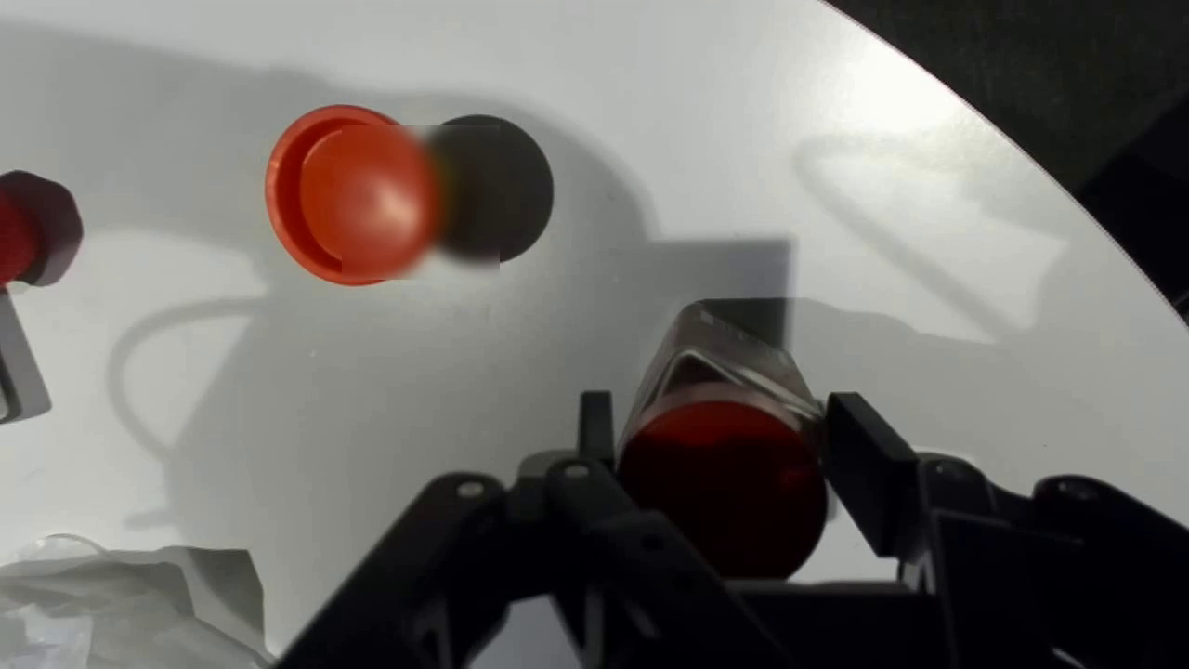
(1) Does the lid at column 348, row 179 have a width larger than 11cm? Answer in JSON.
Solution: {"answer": false}
